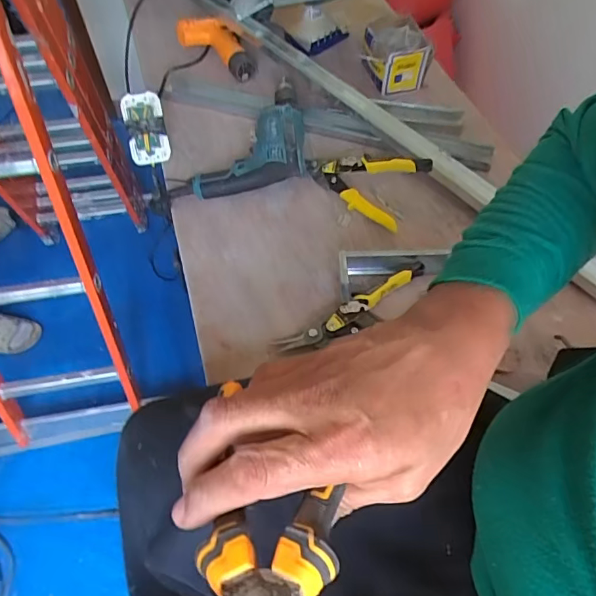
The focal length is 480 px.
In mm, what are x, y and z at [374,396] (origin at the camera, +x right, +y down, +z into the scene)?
(37, 48, 234)

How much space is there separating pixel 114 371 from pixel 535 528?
1054mm

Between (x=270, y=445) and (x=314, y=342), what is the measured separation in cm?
39.9

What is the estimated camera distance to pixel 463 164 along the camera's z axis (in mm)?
799

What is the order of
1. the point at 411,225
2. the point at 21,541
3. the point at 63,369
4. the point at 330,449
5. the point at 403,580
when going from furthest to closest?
the point at 63,369, the point at 21,541, the point at 411,225, the point at 403,580, the point at 330,449

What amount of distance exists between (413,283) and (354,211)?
0.530 ft

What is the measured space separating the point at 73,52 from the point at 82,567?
1.138 m

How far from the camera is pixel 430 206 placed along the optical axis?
76.9 cm

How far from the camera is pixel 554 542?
0.260 metres

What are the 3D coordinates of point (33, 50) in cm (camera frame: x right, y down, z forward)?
(-55.1, -51.6, 100.1)

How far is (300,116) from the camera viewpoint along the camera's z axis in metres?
0.838

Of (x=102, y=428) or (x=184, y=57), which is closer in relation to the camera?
(x=184, y=57)

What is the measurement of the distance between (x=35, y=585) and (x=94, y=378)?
46.2 cm

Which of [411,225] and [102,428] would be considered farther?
[102,428]

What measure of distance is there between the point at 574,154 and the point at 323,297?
375 mm

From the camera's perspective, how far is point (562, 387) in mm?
337

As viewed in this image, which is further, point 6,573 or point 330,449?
point 6,573

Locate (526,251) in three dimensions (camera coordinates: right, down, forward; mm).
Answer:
(147, -30, 310)

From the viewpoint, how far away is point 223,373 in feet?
2.032

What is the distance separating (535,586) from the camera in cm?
26.6

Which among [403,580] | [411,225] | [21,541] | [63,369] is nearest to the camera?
[403,580]

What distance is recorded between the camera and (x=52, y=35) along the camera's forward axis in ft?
3.065

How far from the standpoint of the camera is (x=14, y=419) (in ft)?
3.847
